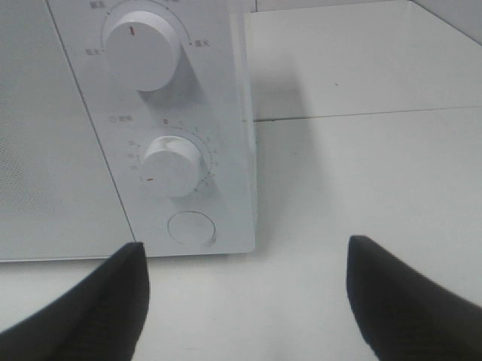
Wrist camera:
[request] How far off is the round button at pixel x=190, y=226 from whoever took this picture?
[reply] 28.1 cm
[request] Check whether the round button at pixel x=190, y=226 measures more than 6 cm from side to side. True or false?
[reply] False
